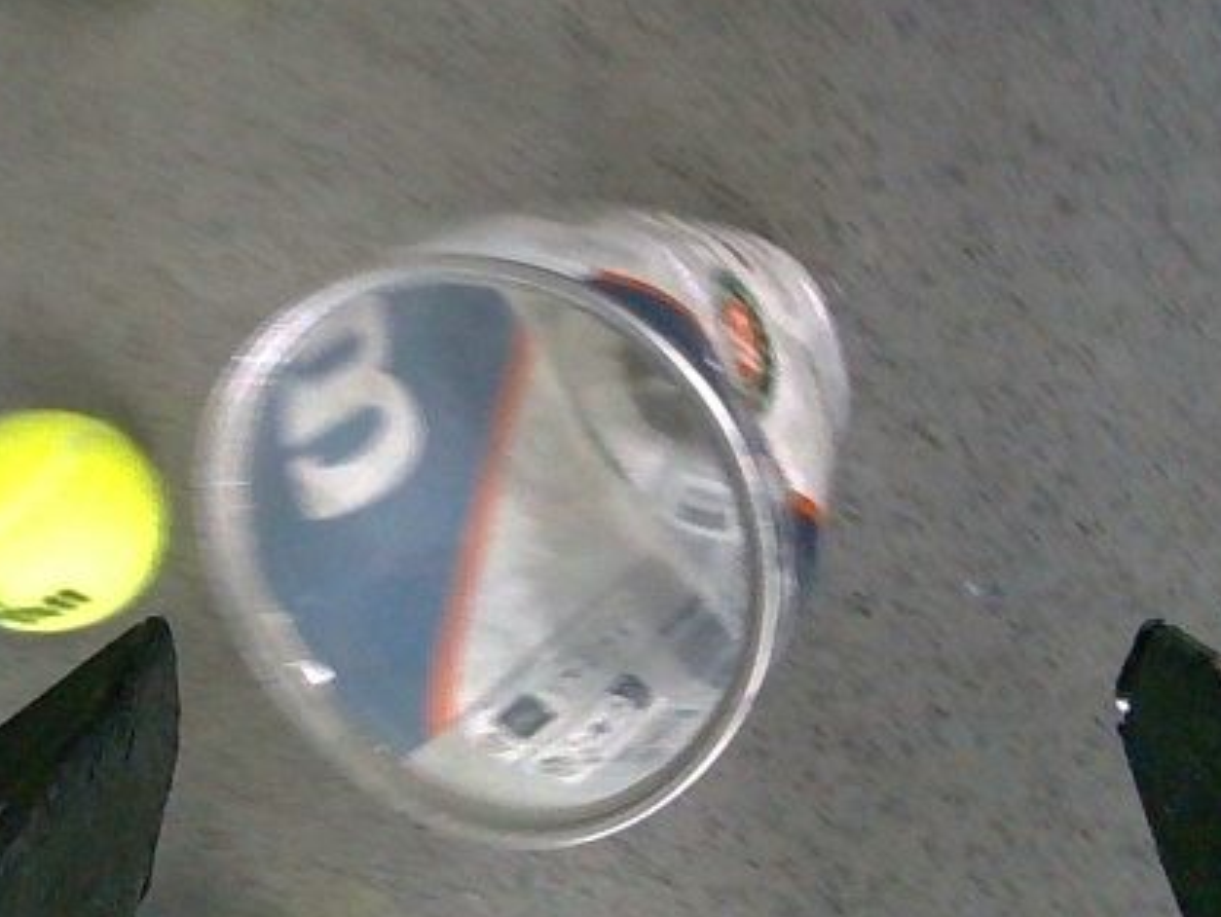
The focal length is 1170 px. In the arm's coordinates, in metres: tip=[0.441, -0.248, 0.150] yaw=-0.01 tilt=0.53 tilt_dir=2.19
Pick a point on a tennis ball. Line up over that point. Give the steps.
Tennis ball: pixel (45, 503)
Going straight down, the gripper lands at: (833, 429)
Gap right in the image: about -0.220 m
Gap up in the image: about -0.029 m
Image right, in the arm's axes = (cos(yaw), sin(yaw)) = (cos(-0.01), sin(-0.01)) = (1.000, -0.010)
Image up, in the arm's axes = (-sin(yaw), cos(yaw)) = (0.010, 1.000)
Move = gap right * image right + gap up * image up = -0.220 * (1.000, -0.010) + (-0.029) * (0.010, 1.000) = (-0.220, -0.027) m
Target = tip + move = (0.441, -0.248) + (-0.220, -0.027) = (0.221, -0.275) m
Length of the move = sqrt((-0.220)^2 + (-0.027)^2) = 0.222 m
Lined up before the move (within 0.02 m)? 0.222 >= 0.02, so no
